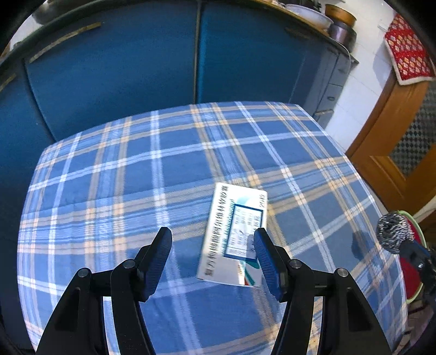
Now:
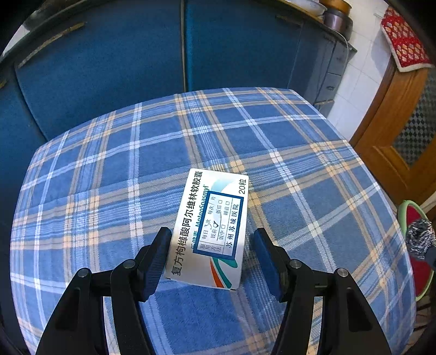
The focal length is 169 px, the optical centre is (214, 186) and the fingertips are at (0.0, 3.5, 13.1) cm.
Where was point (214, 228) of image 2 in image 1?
[240, 236]
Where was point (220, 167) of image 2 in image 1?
[240, 181]
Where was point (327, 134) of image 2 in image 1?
[329, 150]
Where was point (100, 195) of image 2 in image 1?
[125, 202]
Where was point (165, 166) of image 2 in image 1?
[189, 177]
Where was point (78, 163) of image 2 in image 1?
[96, 168]
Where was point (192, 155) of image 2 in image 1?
[214, 168]
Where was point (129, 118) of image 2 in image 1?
[147, 125]
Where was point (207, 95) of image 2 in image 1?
[221, 109]
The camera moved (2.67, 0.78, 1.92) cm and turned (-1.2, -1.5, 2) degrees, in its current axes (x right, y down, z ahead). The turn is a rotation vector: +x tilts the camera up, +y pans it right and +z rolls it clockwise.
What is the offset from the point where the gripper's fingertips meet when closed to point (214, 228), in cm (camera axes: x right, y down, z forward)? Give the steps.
Same point in image 1: (240, 236)
Lens distortion: small
Corrected for the turn = (240, 236) rotated by (1.2, 1.5, -2) degrees = (246, 231)
Disparity in x = 246 - 214 = 32 px
Pixels from centre = 246 - 214 = 32 px
Depth = (focal length · move right - pixels from centre · move ahead) / disparity = (169 · 2.67 - 32 · 1.92) / 32 = (451.23 - 61.44) / 32 = 389.79 / 32 = 12.2 cm
Right of the camera = (x - centre x) · depth / focal length = (214 - 214) · 12.2 / 169 = 0.0 cm
Down from the camera = (y - centre y) · depth / focal length = (228 - 186) · 12.2 / 169 = 3.0 cm
From the fingertips = (right, down, depth) - fingertips = (0.0, 3.0, 12.2) - (0.0, 3.5, 13.1) = (0.0, -0.5, -0.9) cm
Between the fingers? yes
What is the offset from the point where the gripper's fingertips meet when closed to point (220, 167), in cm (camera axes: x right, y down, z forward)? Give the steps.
Same point in image 1: (240, 181)
Lens distortion: small
Corrected for the turn = (240, 181) rotated by (1.2, 1.5, -2) degrees = (244, 176)
Disparity in x = 244 - 220 = 24 px
Pixels from centre = 244 - 214 = 30 px
Depth = (focal length · move right - pixels from centre · move ahead) / disparity = (169 · 2.67 - 30 · 1.92) / 24 = (451.23 - 57.6) / 24 = 393.63 / 24 = 16.4 cm
Right of the camera = (x - centre x) · depth / focal length = (220 - 214) · 16.4 / 169 = 0.6 cm
Down from the camera = (y - centre y) · depth / focal length = (167 - 186) · 16.4 / 169 = -1.8 cm
From the fingertips = (right, down, depth) - fingertips = (0.6, -1.8, 16.4) - (0.0, 3.5, 13.1) = (0.6, -5.3, 3.3) cm
Between the fingers? no
